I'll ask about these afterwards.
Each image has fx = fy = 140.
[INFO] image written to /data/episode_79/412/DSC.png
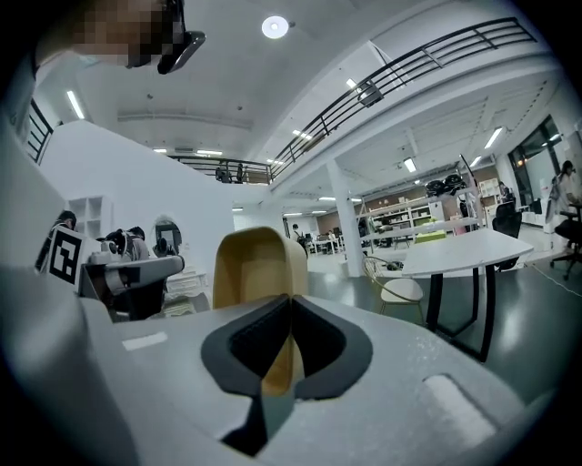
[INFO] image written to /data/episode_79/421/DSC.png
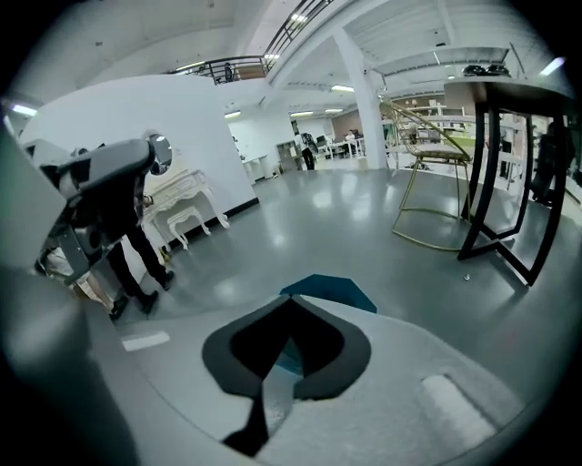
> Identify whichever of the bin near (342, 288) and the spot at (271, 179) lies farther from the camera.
spot at (271, 179)
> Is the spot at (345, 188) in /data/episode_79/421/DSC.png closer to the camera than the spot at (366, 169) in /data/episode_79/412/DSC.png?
yes
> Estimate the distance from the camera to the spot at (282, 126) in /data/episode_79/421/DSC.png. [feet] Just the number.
13.6
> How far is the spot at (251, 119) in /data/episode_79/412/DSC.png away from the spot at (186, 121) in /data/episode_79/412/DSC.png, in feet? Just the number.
8.0
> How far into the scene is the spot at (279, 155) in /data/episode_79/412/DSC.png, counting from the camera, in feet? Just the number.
12.9
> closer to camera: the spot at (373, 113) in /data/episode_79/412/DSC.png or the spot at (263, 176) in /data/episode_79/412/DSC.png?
spot at (373, 113) in /data/episode_79/412/DSC.png
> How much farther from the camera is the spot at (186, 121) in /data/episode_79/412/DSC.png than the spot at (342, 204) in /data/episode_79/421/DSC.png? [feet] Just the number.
7.7
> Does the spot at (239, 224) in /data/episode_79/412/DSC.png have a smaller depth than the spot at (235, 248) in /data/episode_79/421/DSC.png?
no
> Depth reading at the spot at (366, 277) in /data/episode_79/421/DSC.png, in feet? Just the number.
1.8
